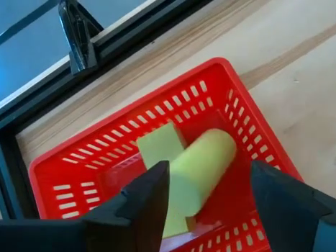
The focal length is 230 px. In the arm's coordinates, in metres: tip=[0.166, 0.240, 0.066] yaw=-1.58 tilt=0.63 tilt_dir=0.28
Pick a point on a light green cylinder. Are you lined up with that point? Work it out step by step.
Light green cylinder: pixel (201, 169)
Where the gripper would land if lowered vertically: (222, 178)
Gap right in the picture ≈ -0.012 m
Gap up in the picture ≈ 0.004 m
Picture right, in the arm's axes = (cos(yaw), sin(yaw)) = (cos(-1.58), sin(-1.58)) = (-0.009, -1.000)
Picture up, in the arm's axes = (-sin(yaw), cos(yaw)) = (1.000, -0.009)
Move = gap right * picture right + gap up * picture up = -0.012 * (-0.009, -1.000) + 0.004 * (1.000, -0.009) = (0.004, 0.012) m
New position = tip + move = (0.166, 0.240) + (0.004, 0.012) = (0.170, 0.252) m
Distance to move = sqrt(0.004^2 + 0.012^2) = 0.013 m
Lined up (within 0.02 m)? 0.013 < 0.02, so yes
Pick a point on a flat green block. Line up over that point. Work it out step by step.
Flat green block: pixel (157, 144)
Where the gripper would land if lowered vertically: (222, 178)
Gap right in the picture ≈ -0.046 m
Gap up in the picture ≈ 0.025 m
Picture right, in the arm's axes = (cos(yaw), sin(yaw)) = (cos(-1.58), sin(-1.58)) = (-0.009, -1.000)
Picture up, in the arm's axes = (-sin(yaw), cos(yaw)) = (1.000, -0.009)
Move = gap right * picture right + gap up * picture up = -0.046 * (-0.009, -1.000) + 0.025 * (1.000, -0.009) = (0.025, 0.046) m
New position = tip + move = (0.166, 0.240) + (0.025, 0.046) = (0.191, 0.286) m
Distance to move = sqrt(0.025^2 + 0.046^2) = 0.052 m
Lined up before the move (within 0.02 m)? 0.052 >= 0.02, so no
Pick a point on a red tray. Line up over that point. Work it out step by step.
Red tray: pixel (89, 155)
Where the gripper would land if lowered vertically: (222, 178)
Gap right in the picture ≈ -0.102 m
Gap up in the picture ≈ 0.018 m
Picture right, in the arm's axes = (cos(yaw), sin(yaw)) = (cos(-1.58), sin(-1.58)) = (-0.009, -1.000)
Picture up, in the arm's axes = (-sin(yaw), cos(yaw)) = (1.000, -0.009)
Move = gap right * picture right + gap up * picture up = -0.102 * (-0.009, -1.000) + 0.018 * (1.000, -0.009) = (0.019, 0.102) m
New position = tip + move = (0.166, 0.240) + (0.019, 0.102) = (0.185, 0.342) m
Distance to move = sqrt(0.019^2 + 0.102^2) = 0.104 m
Lined up before the move (within 0.02 m)? 0.104 >= 0.02, so no
